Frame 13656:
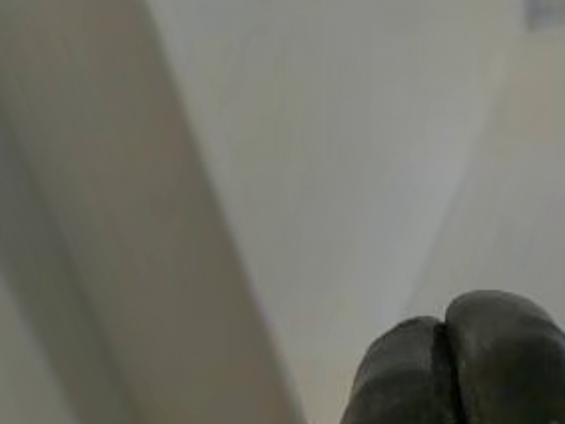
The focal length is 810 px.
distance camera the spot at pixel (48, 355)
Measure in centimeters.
9.6

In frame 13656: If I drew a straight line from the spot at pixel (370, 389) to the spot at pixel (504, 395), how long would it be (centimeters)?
1.3

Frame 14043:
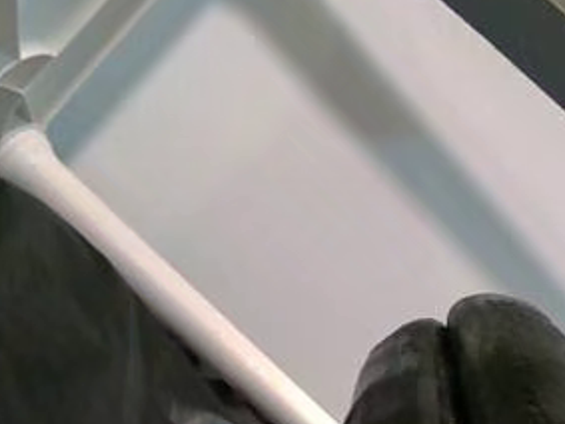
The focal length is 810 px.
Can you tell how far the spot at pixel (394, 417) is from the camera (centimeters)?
6.9

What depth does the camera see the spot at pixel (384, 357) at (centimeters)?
8.2

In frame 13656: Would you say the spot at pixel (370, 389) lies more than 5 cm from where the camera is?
yes

